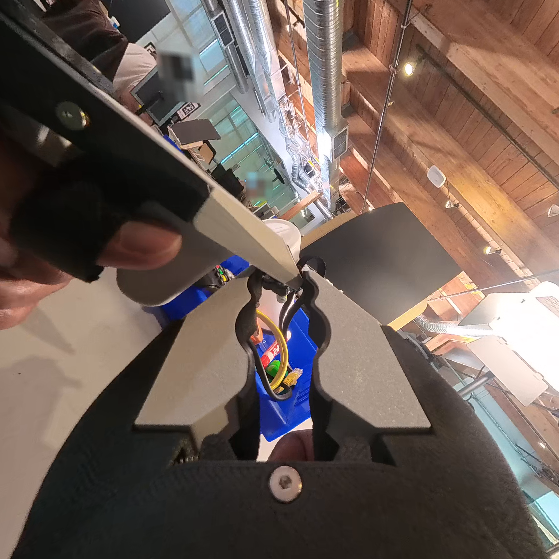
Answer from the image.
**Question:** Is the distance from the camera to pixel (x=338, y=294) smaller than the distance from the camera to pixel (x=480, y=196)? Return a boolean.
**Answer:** True

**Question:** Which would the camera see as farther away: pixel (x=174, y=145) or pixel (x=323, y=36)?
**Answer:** Pixel (x=323, y=36).

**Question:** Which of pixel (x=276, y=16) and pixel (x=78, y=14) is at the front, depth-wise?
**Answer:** Pixel (x=78, y=14).

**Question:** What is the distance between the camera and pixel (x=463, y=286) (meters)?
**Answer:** 4.69 m.

